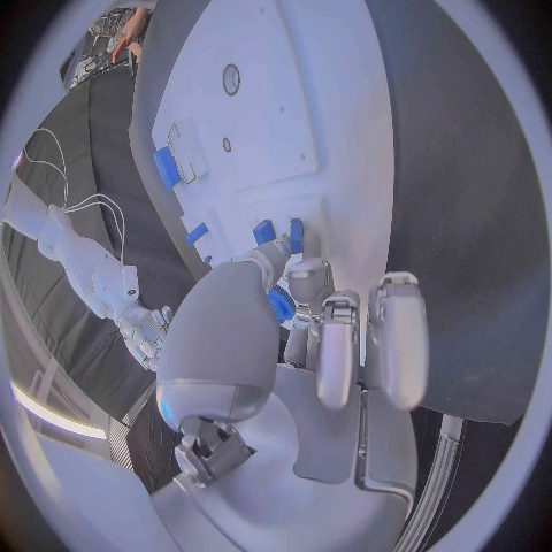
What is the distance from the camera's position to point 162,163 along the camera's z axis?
19.4 centimetres

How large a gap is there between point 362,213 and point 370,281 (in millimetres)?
52

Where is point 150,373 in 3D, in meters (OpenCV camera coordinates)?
(-1.045, 0.611, 0.920)

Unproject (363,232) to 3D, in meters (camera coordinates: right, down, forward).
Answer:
(0.066, -0.029, 0.107)

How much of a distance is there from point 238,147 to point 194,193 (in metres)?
0.158

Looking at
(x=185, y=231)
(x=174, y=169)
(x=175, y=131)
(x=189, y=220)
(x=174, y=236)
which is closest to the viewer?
(x=175, y=131)

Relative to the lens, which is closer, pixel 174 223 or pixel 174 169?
pixel 174 169

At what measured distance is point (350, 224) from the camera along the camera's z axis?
11.1cm

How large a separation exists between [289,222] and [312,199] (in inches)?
1.23

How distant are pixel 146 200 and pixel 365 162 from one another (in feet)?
3.908

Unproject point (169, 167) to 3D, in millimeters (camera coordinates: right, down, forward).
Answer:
(-188, -155, 203)

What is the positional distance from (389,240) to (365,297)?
0.182 ft

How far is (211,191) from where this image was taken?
0.199m

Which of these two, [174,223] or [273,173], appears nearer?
[273,173]

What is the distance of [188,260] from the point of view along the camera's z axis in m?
0.599

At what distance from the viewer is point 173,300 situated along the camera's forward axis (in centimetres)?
114.2

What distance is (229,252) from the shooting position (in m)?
0.262

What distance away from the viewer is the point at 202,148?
0.515ft

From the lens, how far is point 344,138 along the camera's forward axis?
79mm

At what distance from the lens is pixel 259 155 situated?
11.5cm

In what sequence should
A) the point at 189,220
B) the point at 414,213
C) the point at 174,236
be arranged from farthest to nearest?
the point at 174,236, the point at 189,220, the point at 414,213

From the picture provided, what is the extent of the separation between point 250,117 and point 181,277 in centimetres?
131.4

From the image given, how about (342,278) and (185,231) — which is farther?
(185,231)
